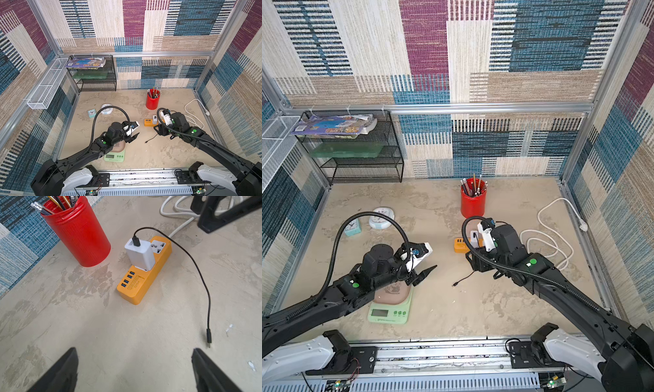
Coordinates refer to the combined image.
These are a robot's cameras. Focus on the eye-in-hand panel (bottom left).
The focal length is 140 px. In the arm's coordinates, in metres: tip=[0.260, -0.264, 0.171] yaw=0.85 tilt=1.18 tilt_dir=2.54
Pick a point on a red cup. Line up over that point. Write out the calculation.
Red cup: pixel (76, 231)
Where the gripper would land: (167, 380)
Error right in the picture ≈ -0.153 m
Error up in the picture ≈ 0.253 m
Picture right, in the arm's axes = (cos(yaw), sin(yaw)) = (cos(0.85), sin(0.85)) = (0.660, 0.751)
Picture up, in the arm's axes = (-sin(yaw), cos(yaw)) = (-0.751, 0.660)
Move = error right × picture right + error up × picture up = -0.153 × (0.660, 0.751) + 0.253 × (-0.751, 0.660) = (-0.291, 0.052) m
New position = tip + move = (0.260, -0.264) + (-0.291, 0.052) = (-0.031, -0.212) m
Distance to move = √((-0.291)² + 0.052²) = 0.296 m
Lined up to begin with (within 0.02 m)? 0.296 ≥ 0.02, so no
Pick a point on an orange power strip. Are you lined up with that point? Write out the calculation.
Orange power strip: pixel (138, 287)
Where the gripper would land: (167, 380)
Error right in the picture ≈ -0.034 m
Error up in the picture ≈ 0.138 m
Picture right, in the arm's axes = (cos(yaw), sin(yaw)) = (cos(0.85), sin(0.85)) = (0.660, 0.751)
Picture up, in the arm's axes = (-sin(yaw), cos(yaw)) = (-0.751, 0.660)
Move = error right × picture right + error up × picture up = -0.034 × (0.660, 0.751) + 0.138 × (-0.751, 0.660) = (-0.126, 0.066) m
New position = tip + move = (0.260, -0.264) + (-0.126, 0.066) = (0.134, -0.198) m
Distance to move = √((-0.126)² + 0.066²) = 0.142 m
Lined up (within 0.02 m)? 0.142 ≥ 0.02, so no
